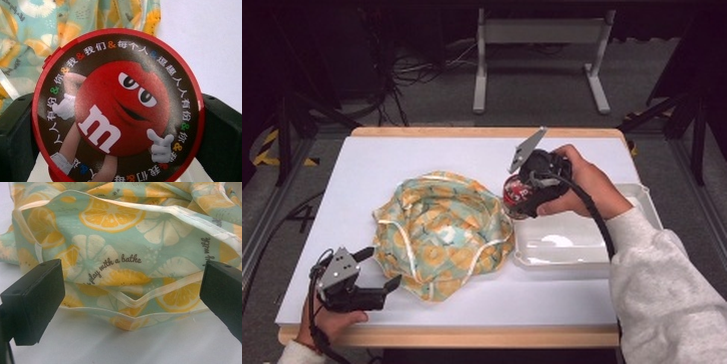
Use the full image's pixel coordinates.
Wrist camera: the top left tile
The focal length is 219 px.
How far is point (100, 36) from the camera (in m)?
0.081
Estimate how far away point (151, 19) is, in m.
0.255
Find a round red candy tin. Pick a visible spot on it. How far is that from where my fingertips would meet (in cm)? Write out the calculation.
Where the fingertips would meet: at (111, 103), depth ≈ 11.2 cm
Round red candy tin: at (115, 116), depth ≈ 8.1 cm
Ahead = object depth - fingertip depth = 8.1 - 11.2 = -3.1 cm
Right of the fingertips ≈ -0.1 cm
Down from the fingertips ≈ 0.3 cm
Distance = √(ahead² + right² + down²) = √((-3.1)² + (-0.1)² + 0.3²) = 3.1 cm
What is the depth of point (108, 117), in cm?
8.1
